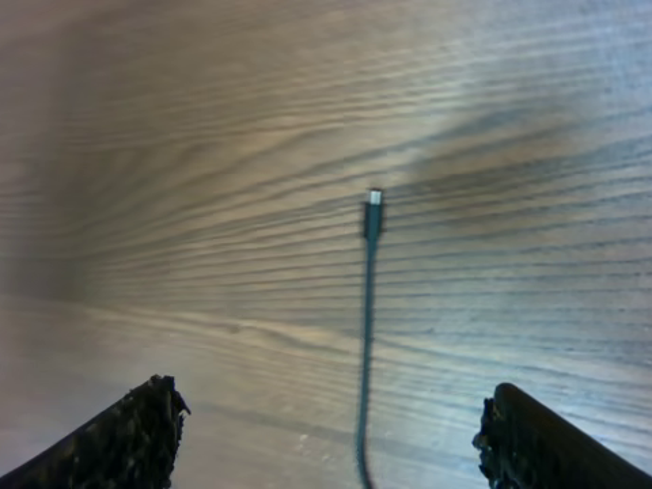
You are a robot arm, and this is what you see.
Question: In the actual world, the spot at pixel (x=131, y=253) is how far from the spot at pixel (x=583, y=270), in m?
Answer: That's roughly 0.297 metres.

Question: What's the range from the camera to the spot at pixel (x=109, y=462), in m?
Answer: It's 0.067 metres away.

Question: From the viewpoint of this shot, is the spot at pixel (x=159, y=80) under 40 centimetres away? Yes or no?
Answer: Yes.

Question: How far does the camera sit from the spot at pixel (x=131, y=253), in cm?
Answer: I'd estimate 33.3 centimetres.

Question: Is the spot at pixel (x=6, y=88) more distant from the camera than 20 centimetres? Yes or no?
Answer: Yes.

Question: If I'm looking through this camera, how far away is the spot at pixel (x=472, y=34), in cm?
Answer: Its depth is about 19.8 centimetres.

